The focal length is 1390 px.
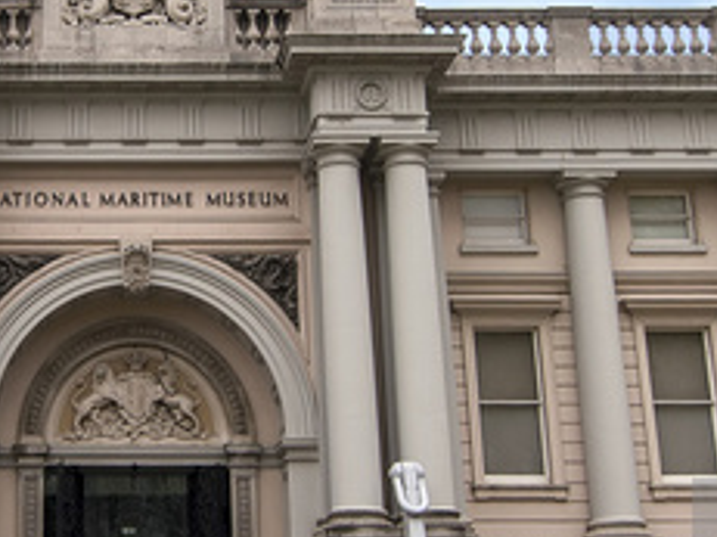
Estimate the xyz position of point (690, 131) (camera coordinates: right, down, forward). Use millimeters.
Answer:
(4521, -1893, 19652)

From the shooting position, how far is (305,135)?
1844 cm

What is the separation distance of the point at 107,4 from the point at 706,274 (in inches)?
354

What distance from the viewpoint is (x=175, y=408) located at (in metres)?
18.4

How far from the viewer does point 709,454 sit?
62.6 feet

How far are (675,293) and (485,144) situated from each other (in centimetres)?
325

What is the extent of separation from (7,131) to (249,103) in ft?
10.7

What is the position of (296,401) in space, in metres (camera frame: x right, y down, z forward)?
(-0.82, 1.71, 17.93)

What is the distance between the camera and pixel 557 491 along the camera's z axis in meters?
18.5

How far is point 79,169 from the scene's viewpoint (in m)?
18.2

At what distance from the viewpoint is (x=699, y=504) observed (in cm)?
1870

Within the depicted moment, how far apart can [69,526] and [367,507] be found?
4.03 metres

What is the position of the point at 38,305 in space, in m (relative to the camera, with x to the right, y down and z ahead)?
(-4.13, 0.48, 17.61)

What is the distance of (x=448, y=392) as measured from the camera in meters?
17.3

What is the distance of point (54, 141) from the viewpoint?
18.0m

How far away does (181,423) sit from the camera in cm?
1841

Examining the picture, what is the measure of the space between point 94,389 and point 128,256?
197 cm

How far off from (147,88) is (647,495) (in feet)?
27.7
